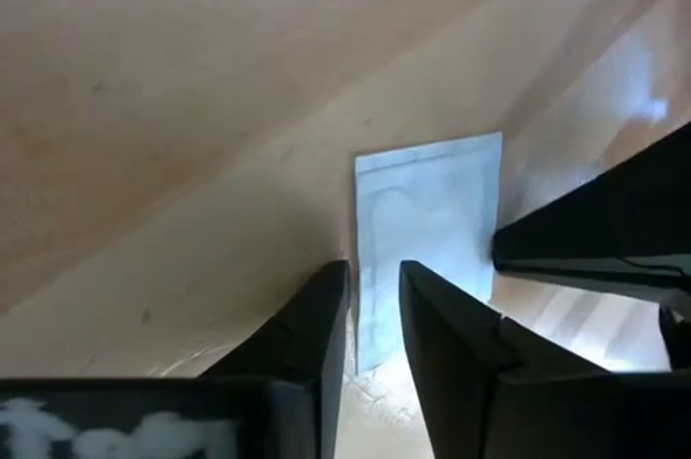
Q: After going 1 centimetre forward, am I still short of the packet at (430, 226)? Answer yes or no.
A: Yes.
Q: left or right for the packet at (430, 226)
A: right
